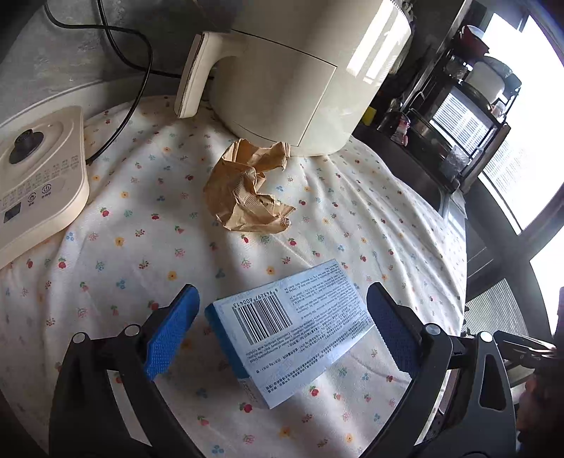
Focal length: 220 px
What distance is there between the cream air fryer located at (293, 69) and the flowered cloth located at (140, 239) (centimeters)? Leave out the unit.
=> 20.5
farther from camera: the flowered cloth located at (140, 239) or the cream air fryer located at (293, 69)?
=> cream air fryer
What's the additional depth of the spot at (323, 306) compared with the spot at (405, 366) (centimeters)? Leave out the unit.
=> 6.8
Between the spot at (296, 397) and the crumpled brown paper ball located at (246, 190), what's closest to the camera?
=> spot at (296, 397)
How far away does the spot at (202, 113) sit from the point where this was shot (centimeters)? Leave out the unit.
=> 26.0
